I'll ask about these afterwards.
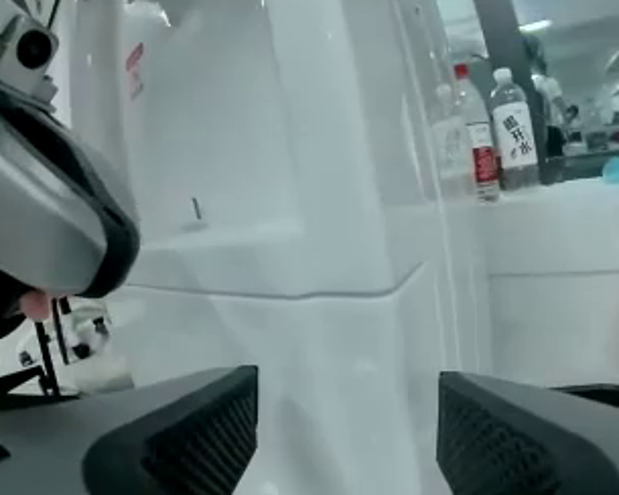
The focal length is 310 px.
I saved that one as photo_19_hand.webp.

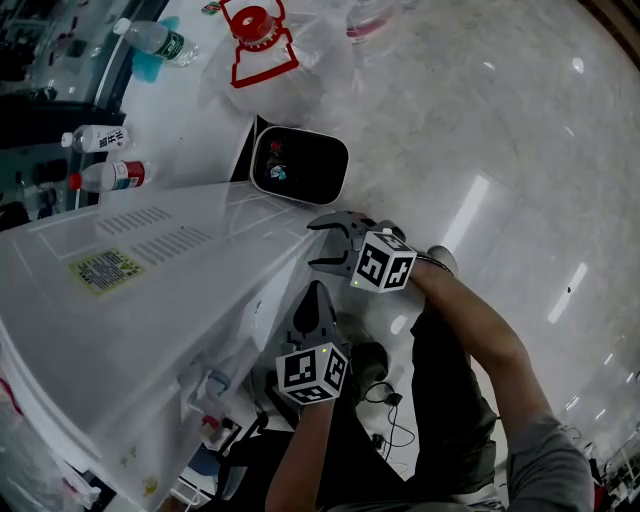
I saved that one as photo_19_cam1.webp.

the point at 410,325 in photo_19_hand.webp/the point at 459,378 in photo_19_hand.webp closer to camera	the point at 459,378 in photo_19_hand.webp
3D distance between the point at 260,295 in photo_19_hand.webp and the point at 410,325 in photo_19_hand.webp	6cm
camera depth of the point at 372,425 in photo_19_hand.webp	11cm
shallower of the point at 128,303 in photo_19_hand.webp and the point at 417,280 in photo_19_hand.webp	the point at 417,280 in photo_19_hand.webp
